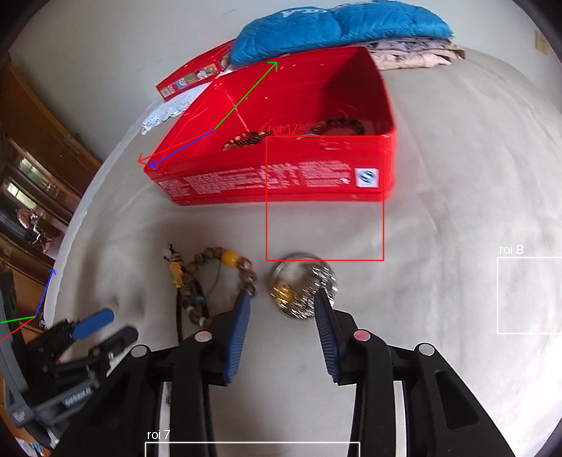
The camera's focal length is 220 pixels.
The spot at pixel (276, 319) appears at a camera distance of 15.0 cm.
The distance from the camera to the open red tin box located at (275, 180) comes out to 17.6 cm.
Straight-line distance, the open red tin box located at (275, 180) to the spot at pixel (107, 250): 31.0 cm.
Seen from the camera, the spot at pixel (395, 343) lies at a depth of 11.5 cm.
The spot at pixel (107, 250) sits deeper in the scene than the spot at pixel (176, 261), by 8.1 cm.
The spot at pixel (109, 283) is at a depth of 24.1 cm.
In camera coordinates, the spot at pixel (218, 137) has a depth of 30.6 cm.
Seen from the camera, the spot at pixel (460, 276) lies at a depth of 11.7 cm.
